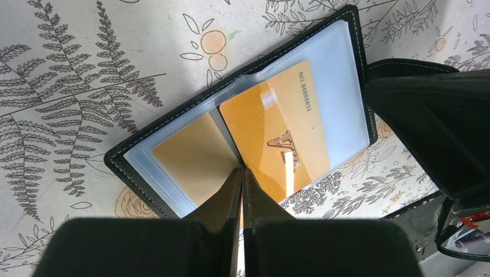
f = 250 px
How wide does the hand have to open to take the yellow-orange VIP credit card at (271, 115)? Use meters. Roughly is fine. Answer: roughly 0.05 m
Estimate the distance from the camera to the card holder. Use meters. Roughly is fine. Answer: roughly 0.14 m
